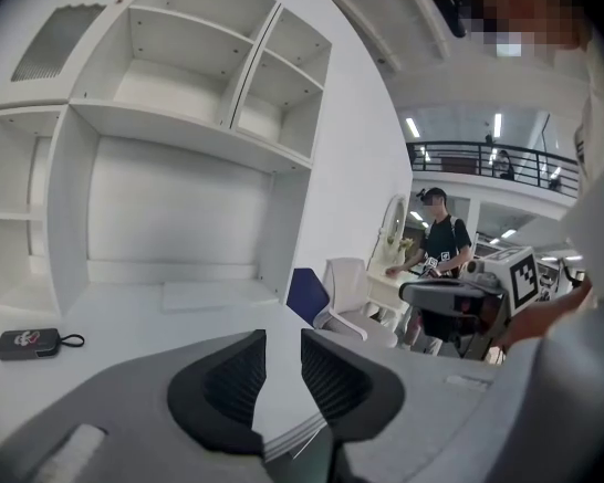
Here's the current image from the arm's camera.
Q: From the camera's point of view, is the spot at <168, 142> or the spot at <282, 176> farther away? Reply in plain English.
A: the spot at <282, 176>
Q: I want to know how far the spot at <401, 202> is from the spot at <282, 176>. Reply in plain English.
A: Approximately 165.2 cm.
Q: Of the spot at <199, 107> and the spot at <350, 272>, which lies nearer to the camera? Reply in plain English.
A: I'd say the spot at <199, 107>.
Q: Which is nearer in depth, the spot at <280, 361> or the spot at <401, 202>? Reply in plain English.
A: Closer: the spot at <280, 361>
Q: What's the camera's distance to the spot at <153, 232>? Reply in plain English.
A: The spot at <153, 232> sits about 45.9 cm away.
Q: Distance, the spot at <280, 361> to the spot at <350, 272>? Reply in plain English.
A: About 99.6 cm, straight-line.
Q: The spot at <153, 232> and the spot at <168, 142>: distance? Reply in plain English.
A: Somewhere around 31.4 cm.
